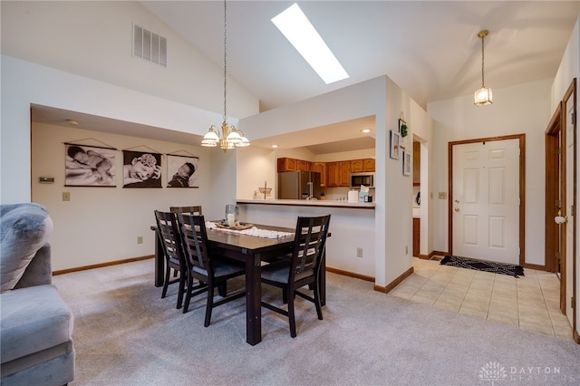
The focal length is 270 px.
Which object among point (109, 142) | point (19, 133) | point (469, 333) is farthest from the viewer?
point (109, 142)

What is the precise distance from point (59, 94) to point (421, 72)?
472cm

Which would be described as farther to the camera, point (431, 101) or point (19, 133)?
point (431, 101)

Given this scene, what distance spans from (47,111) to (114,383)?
3.02 meters

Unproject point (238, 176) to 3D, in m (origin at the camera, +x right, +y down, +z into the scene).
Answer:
(-0.94, -0.31, 4.87)

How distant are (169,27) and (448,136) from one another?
16.1 feet

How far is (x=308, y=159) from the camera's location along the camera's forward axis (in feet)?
23.2

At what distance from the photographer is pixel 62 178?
12.1 feet

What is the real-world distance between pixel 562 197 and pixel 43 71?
5321 mm

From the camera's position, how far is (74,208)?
3801mm

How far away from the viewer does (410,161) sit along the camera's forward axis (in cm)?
368

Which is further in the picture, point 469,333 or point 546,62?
point 546,62

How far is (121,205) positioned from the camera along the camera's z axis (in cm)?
426

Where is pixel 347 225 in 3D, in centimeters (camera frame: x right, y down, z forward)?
(79, 44, 363)

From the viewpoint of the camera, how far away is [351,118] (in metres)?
3.30

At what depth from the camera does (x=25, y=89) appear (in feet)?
8.89

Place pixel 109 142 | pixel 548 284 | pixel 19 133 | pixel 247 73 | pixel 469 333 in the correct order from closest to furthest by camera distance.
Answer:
1. pixel 469 333
2. pixel 19 133
3. pixel 548 284
4. pixel 109 142
5. pixel 247 73

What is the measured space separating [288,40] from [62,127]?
346 centimetres

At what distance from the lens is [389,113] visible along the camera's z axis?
3.07 m

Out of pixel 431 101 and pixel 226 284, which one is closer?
pixel 226 284

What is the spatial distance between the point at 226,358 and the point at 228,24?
4.26 metres

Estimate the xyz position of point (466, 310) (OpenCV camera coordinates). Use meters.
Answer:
(1.72, 1.14, 2.58)

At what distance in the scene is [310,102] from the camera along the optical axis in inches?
148
